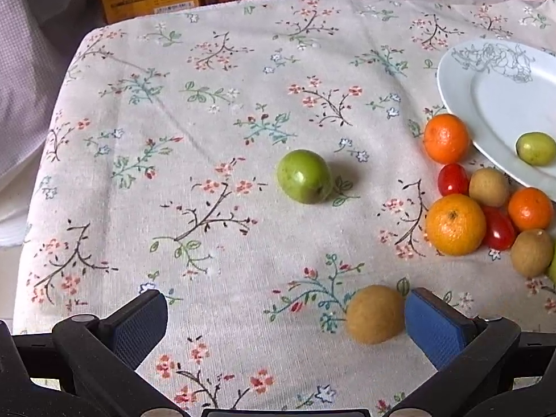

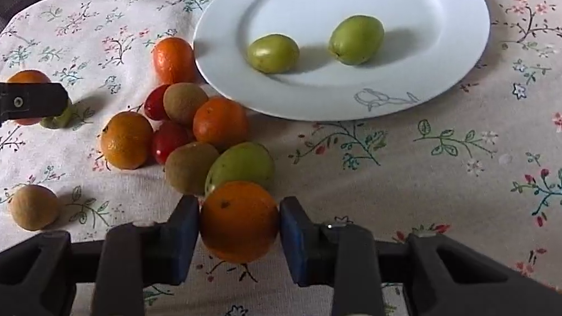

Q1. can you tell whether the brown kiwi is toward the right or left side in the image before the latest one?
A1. right

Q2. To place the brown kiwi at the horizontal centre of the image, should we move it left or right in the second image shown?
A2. right

